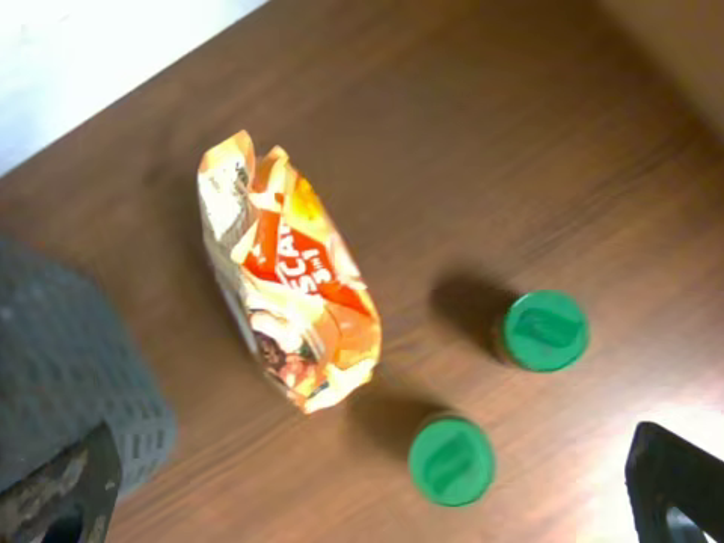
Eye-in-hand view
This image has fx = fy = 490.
For the green-lidded jar located at (451,451), the width is 65 millimetres.
The distance between the lens and the orange snack bag located at (273,213) is 357 millimetres.
The green-lidded jar located at (451,451) has a depth from the camera of 375 millimetres.
